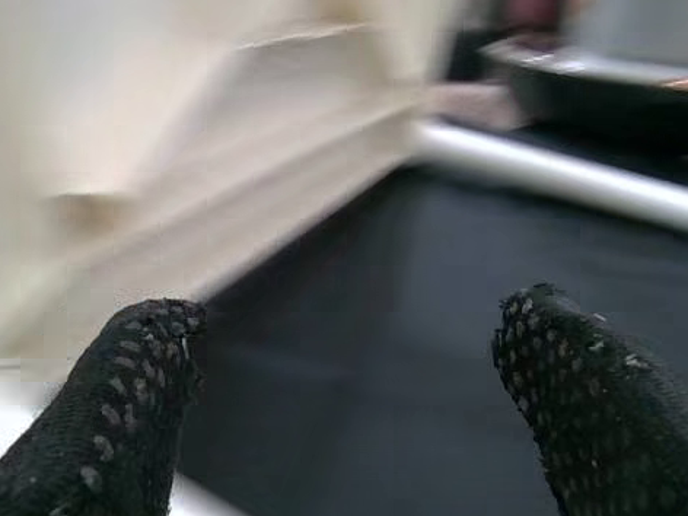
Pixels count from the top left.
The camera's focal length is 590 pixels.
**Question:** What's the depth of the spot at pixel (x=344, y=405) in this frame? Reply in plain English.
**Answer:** Roughly 26.1 cm.

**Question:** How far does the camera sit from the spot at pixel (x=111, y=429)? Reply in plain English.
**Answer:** I'd estimate 6.2 cm.

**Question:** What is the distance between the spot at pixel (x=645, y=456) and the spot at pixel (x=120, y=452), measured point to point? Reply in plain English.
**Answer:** It comes to 5.7 cm.

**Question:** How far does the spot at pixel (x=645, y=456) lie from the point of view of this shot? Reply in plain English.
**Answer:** Estimated at 6.5 cm.

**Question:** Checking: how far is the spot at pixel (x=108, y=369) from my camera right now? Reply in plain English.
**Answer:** Maybe 6.9 cm.

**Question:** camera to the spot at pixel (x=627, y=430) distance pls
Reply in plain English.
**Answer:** Close to 6.8 cm.

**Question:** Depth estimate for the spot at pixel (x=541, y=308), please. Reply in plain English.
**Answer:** I'd say 9.1 cm.

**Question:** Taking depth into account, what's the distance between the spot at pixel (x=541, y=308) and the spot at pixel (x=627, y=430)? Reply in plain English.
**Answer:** Best guess: 2.6 cm.

